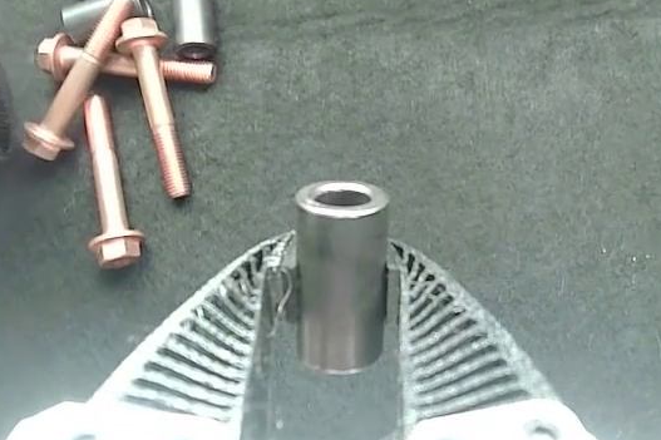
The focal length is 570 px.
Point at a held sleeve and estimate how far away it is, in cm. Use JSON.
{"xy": [341, 309], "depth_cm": 11.5}
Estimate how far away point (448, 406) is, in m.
0.08
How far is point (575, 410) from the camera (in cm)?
20.3
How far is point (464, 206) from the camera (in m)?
0.23
